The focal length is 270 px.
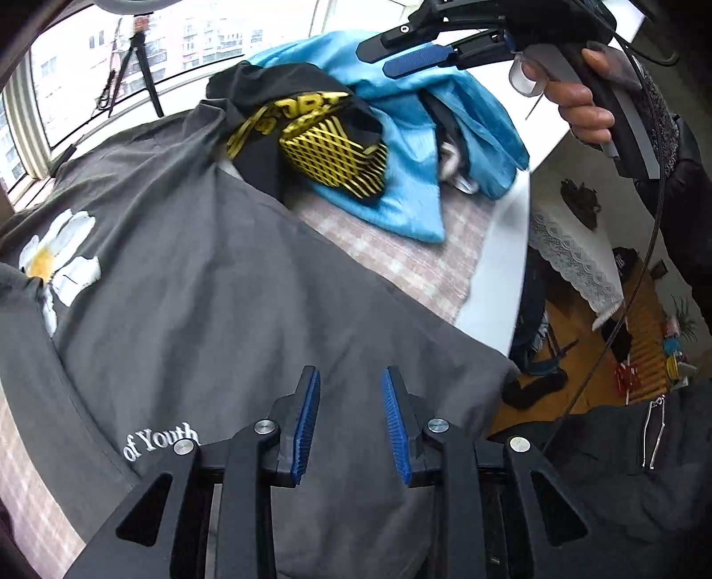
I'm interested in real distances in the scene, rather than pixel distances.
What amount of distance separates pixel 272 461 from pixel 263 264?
174 mm

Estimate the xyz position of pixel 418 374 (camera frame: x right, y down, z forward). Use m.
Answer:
(0.050, 0.055, 0.194)

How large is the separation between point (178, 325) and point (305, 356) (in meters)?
0.093

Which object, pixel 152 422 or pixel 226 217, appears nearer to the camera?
pixel 152 422

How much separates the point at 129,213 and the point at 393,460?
32.5cm

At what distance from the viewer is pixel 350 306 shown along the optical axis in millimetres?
216

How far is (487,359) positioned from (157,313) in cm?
26.1

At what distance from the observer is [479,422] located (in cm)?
18.2

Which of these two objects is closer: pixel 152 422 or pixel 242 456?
pixel 242 456

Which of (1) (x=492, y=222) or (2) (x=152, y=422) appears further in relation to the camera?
(1) (x=492, y=222)

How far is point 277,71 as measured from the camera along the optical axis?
0.826ft

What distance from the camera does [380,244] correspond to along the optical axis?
0.256 m

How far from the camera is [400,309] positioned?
8.64 inches

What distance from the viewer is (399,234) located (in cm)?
26.8

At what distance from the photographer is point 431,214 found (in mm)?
267

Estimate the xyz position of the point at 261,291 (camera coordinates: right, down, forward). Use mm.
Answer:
(-68, -7, 201)

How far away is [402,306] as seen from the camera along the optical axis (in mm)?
222
